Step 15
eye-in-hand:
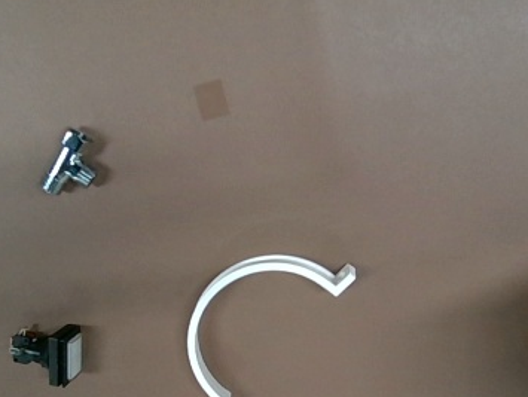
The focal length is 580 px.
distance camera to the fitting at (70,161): 0.49 metres
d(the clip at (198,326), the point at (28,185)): 0.20 metres
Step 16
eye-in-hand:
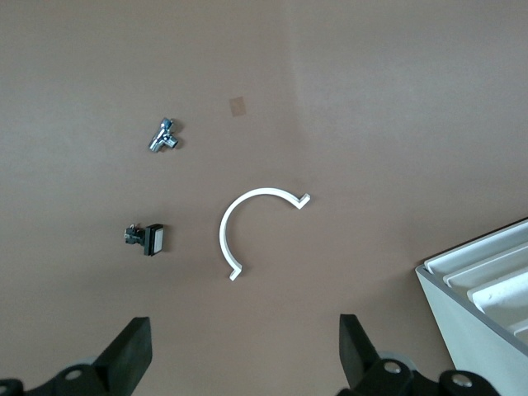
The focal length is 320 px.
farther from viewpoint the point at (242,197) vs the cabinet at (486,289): the point at (242,197)
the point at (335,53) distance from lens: 0.52 metres
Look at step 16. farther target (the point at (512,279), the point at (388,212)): the point at (388,212)
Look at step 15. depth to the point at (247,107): 0.50 metres
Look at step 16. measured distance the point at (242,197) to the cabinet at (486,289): 0.38 metres
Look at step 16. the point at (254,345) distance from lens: 0.60 metres
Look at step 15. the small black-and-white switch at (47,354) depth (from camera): 0.51 metres
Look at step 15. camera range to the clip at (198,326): 0.54 metres
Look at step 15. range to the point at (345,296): 0.53 metres
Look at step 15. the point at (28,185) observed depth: 0.51 metres
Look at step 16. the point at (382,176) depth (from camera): 0.55 metres
